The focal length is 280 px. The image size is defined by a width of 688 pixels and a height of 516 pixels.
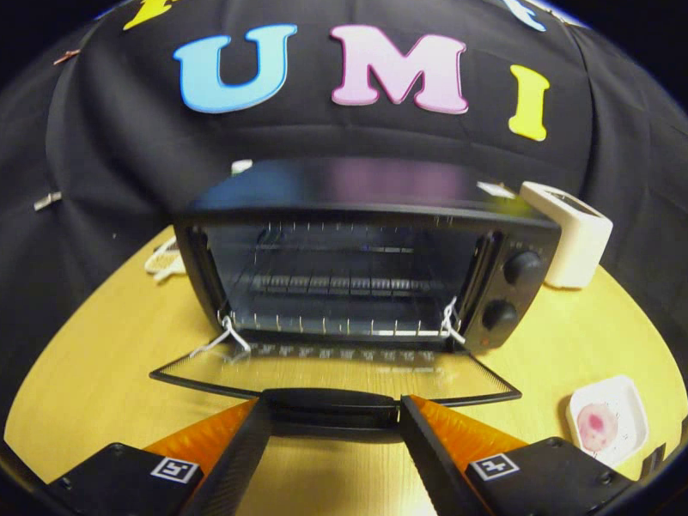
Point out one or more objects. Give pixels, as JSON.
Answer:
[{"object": "wooden table", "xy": [100, 388]}, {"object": "white cord", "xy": [164, 260]}, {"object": "black toaster oven", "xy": [374, 258]}, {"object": "small white dish", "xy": [608, 420]}]

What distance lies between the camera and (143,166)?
609 millimetres

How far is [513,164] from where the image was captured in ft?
2.398

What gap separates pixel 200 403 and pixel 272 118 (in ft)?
2.301

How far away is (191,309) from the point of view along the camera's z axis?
1.238ft

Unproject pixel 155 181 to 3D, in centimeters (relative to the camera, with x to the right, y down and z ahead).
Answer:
(-53.0, -26.7, 64.4)

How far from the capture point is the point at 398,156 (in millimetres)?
710

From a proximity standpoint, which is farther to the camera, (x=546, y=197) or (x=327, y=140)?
(x=327, y=140)

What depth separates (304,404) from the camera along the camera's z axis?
13.5 centimetres

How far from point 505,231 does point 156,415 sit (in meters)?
0.414

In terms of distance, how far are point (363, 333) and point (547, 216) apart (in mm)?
236

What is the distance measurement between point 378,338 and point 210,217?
0.215 m

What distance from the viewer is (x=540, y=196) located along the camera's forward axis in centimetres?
45.6

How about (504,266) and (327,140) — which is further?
(327,140)

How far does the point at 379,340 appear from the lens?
0.292m

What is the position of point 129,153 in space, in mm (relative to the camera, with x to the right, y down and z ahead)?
(-600, -367, 571)

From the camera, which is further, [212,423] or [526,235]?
[526,235]

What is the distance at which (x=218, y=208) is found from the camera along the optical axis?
20.5 cm
